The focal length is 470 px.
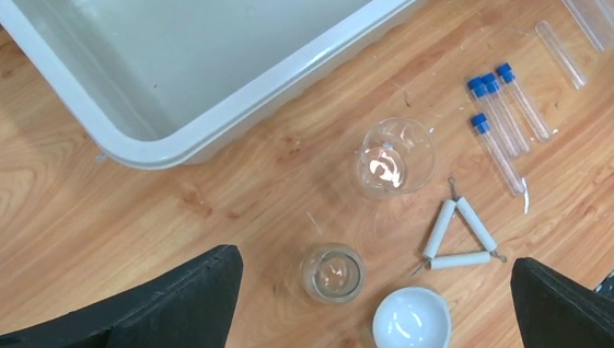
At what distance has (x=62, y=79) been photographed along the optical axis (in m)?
0.258

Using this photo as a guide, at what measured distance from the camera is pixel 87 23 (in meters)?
0.411

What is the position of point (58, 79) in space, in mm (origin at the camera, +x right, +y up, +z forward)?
(-123, 47, 258)

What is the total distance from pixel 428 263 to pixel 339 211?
89 millimetres

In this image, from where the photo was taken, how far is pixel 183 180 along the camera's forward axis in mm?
398

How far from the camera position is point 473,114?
1.385ft

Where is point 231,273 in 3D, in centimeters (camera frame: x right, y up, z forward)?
(-2.2, -3.0, 14.6)

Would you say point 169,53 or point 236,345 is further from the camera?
point 169,53

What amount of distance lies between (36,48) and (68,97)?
0.095 ft

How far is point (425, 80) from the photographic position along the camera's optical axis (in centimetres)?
42.5

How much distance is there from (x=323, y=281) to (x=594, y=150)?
0.289m

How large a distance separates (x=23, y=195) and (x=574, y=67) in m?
0.492

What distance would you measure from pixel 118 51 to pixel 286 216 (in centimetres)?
18.8

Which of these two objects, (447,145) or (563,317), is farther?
(447,145)

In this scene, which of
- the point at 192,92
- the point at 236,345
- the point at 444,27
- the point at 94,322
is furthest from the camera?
the point at 444,27

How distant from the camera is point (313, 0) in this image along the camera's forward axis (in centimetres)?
42.9

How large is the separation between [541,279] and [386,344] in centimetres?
27.7

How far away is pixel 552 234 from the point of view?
0.407 meters

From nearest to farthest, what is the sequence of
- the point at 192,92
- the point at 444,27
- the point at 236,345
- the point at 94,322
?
the point at 94,322 → the point at 236,345 → the point at 192,92 → the point at 444,27

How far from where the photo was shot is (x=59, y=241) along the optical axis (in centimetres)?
38.5

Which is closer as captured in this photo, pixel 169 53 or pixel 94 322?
pixel 94 322

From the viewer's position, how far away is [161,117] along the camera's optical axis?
1.319ft

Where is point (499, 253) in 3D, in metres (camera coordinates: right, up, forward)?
(0.173, -0.071, 0.402)
